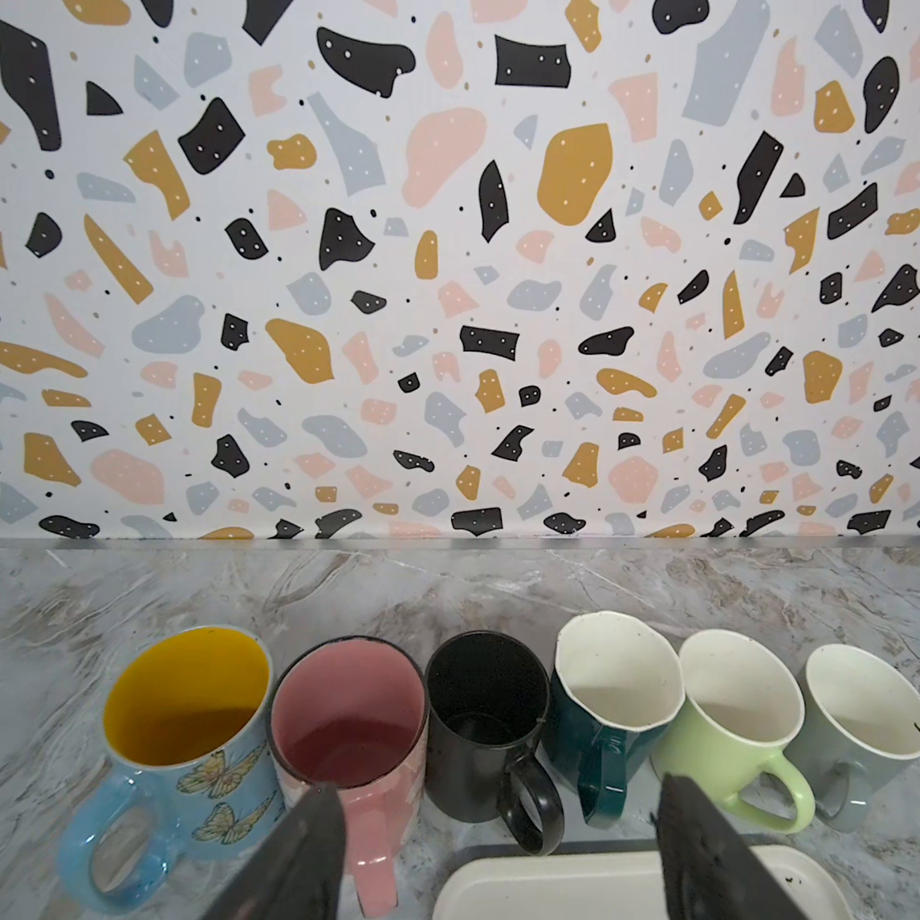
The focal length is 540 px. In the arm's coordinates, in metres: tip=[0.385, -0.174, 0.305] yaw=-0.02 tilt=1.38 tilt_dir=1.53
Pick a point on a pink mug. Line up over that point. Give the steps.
Pink mug: at (348, 725)
Where the gripper would land: below the picture
Error right in the picture ≈ -0.072 m
Error up in the picture ≈ 0.164 m
Picture right, in the arm's axes = (cos(yaw), sin(yaw)) = (cos(-0.02), sin(-0.02)) = (1.000, -0.020)
Picture up, in the arm's axes = (-sin(yaw), cos(yaw)) = (0.020, 1.000)
Move = error right · picture right + error up · picture up = -0.072 · (1.000, -0.020) + 0.164 · (0.020, 1.000) = (-0.069, 0.165) m
Target = tip + move = (0.385, -0.174) + (-0.069, 0.165) = (0.316, -0.009) m
Distance to move = √((-0.069)² + 0.165²) = 0.179 m
Lined up before moving (within 0.02 m)? 0.179 ≥ 0.02, so no
